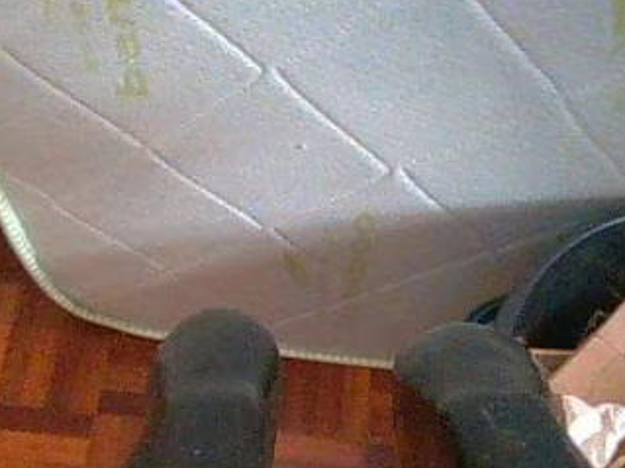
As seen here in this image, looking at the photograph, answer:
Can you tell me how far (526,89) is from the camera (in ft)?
1.420

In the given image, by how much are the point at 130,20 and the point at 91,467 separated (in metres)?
0.437

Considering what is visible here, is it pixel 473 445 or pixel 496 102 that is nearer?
pixel 473 445

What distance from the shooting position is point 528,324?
1.700 feet

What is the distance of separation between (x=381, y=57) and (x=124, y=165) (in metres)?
0.191

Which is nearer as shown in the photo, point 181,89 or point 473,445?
point 473,445

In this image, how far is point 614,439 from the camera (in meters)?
0.517

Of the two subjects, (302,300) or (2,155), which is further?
(302,300)

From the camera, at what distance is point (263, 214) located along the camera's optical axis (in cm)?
55.2

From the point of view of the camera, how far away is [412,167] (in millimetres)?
495

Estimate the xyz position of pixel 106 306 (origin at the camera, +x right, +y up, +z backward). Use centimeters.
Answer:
(-18.6, -6.6, -71.0)

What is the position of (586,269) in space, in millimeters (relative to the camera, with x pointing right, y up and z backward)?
(177, -24, -521)

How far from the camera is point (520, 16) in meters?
0.394

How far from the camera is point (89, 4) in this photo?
1.344 feet

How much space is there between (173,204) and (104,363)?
0.263 m

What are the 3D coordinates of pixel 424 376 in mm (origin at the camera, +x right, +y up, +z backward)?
(13, -17, -92)

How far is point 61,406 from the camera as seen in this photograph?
0.724 meters

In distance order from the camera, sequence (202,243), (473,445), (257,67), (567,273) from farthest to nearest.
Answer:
(202,243)
(567,273)
(257,67)
(473,445)

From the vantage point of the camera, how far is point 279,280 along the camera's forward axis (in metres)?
0.625

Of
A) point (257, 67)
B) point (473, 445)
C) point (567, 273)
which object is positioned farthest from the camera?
point (567, 273)

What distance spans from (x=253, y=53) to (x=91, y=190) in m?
0.183

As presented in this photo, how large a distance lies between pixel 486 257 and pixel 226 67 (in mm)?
240

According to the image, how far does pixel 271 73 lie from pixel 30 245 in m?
0.296
